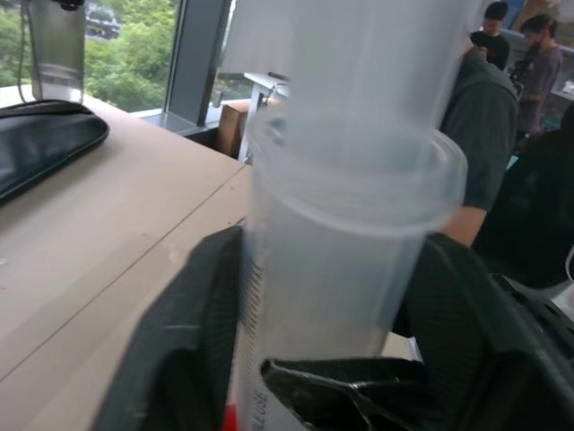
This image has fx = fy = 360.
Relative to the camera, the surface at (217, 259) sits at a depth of 3.1 inches.
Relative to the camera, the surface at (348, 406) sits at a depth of 2.9 inches.
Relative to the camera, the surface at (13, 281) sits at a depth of 10.5 inches.
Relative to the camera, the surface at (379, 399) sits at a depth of 2.8 inches.
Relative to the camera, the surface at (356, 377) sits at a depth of 3.0 inches.
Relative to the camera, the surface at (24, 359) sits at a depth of 8.9 inches.
